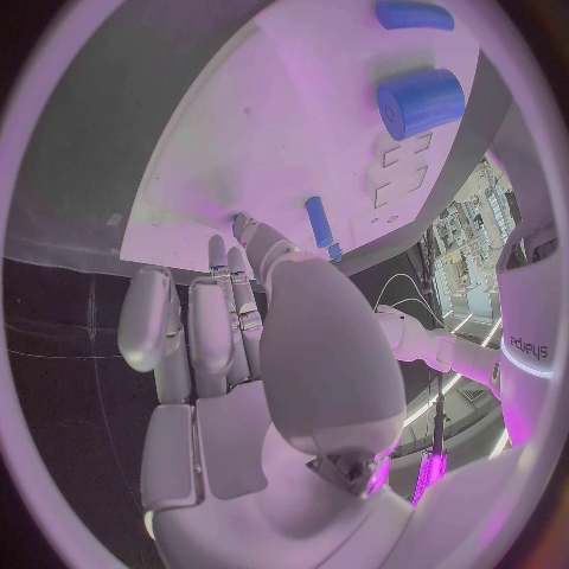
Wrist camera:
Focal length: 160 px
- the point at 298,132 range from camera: 92 millimeters
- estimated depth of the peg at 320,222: 137 millimeters
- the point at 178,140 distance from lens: 71 millimeters
